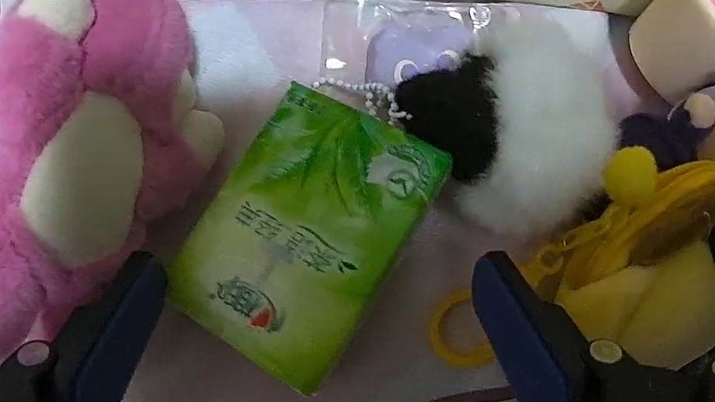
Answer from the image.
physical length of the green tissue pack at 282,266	7 centimetres
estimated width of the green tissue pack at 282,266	5 centimetres
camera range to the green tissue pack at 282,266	11 centimetres
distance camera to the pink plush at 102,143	11 centimetres
